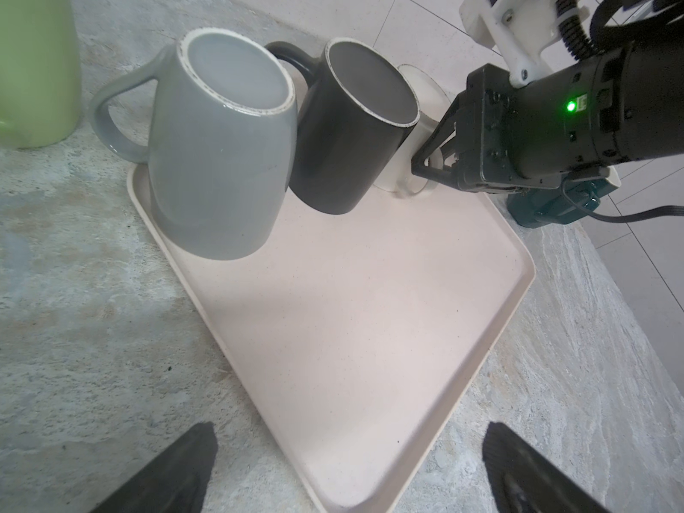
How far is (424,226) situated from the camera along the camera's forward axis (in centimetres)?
32.3

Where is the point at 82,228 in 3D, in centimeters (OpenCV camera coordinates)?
(-15.5, -1.5, 17.6)

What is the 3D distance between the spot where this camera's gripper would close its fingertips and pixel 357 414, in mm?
114

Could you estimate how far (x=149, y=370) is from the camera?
0.158 m

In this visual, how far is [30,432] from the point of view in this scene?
0.129m

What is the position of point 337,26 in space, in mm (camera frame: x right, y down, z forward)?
(-6, -317, 444)

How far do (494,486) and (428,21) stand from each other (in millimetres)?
573

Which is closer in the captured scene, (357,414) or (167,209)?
(167,209)

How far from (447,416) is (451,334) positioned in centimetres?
7.6

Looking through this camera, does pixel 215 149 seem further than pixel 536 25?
No

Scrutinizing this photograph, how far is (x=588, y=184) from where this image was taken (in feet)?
1.152

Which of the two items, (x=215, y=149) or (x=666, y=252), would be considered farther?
(x=666, y=252)

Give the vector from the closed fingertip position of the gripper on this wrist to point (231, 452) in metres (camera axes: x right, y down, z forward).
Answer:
(-0.063, 0.046, 0.064)

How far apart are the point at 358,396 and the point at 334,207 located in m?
0.147

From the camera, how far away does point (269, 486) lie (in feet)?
0.509

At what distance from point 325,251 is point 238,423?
0.133 metres

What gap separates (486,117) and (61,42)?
0.781 feet

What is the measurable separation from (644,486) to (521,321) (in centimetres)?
21.6

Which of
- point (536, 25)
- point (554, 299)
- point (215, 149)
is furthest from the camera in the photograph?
point (554, 299)

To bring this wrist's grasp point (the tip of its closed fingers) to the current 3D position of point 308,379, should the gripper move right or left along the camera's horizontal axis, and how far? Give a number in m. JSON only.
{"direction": "left", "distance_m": 0.024}

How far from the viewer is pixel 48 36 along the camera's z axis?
0.489 ft

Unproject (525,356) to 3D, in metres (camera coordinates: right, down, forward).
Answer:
(0.204, 0.105, 0.307)

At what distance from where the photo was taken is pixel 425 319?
0.859 feet

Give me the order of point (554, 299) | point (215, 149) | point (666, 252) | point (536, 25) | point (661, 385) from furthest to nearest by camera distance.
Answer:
1. point (666, 252)
2. point (661, 385)
3. point (554, 299)
4. point (536, 25)
5. point (215, 149)

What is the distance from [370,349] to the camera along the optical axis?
222mm

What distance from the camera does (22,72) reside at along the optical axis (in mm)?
148

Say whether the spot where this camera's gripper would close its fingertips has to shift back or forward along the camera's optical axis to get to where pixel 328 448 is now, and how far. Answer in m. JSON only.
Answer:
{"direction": "forward", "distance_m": 0.085}
